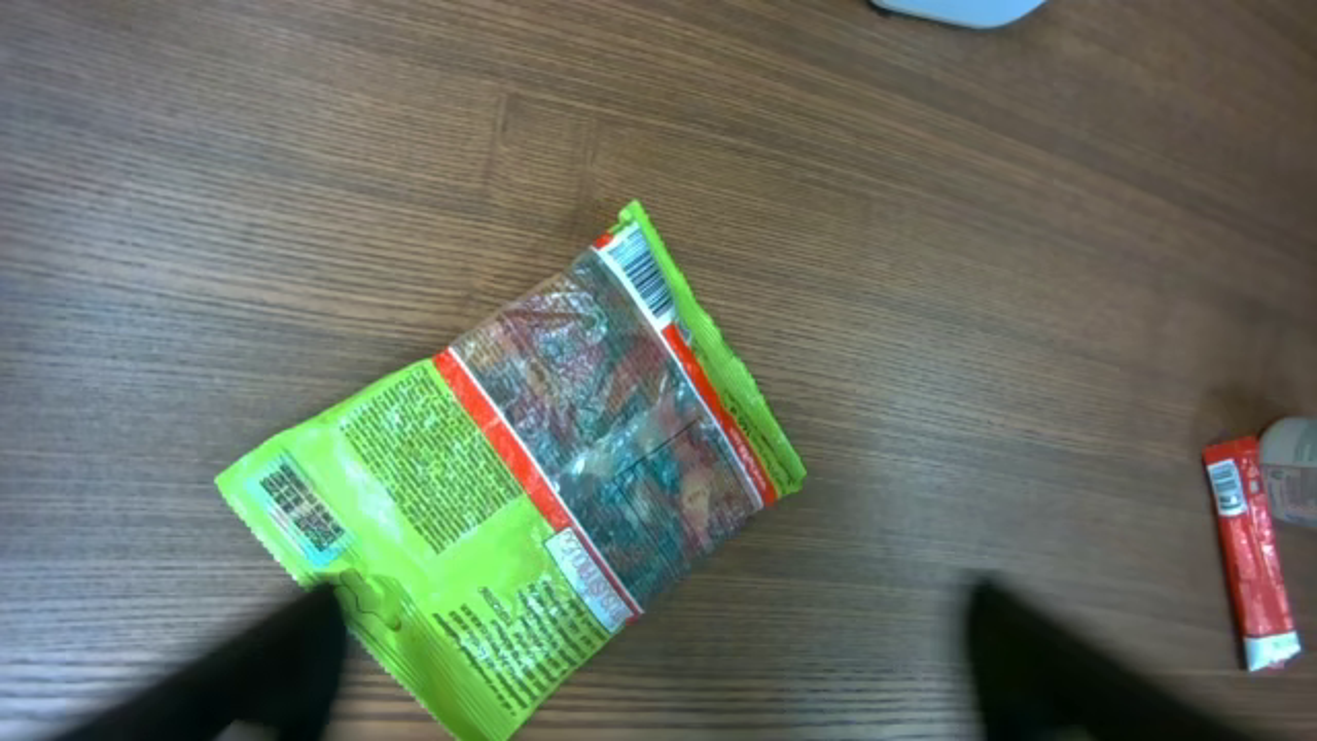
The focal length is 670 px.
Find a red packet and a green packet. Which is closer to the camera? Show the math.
Red packet: pixel (1256, 579), depth: about 40.4 cm
Green packet: pixel (509, 492), depth: about 24.7 cm
Compare the depths: 24.7 < 40.4
Closer: green packet
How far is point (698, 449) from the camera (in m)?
0.262
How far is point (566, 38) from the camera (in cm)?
26.4
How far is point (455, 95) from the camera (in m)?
0.251
